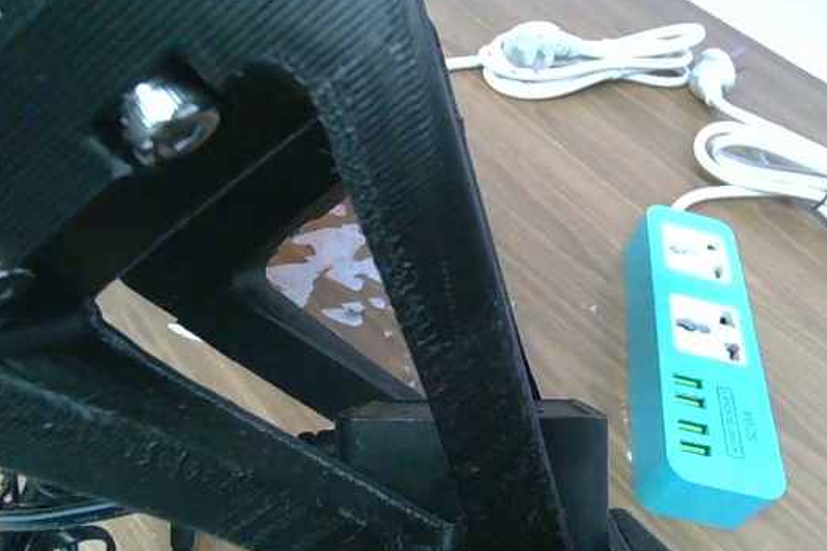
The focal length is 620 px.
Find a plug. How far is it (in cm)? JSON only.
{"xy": [714, 74], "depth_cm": 44.6}
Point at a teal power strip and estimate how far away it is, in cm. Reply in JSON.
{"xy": [708, 463], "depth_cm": 23.0}
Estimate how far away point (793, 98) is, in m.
0.506
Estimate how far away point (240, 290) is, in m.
0.102
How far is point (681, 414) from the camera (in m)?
0.242
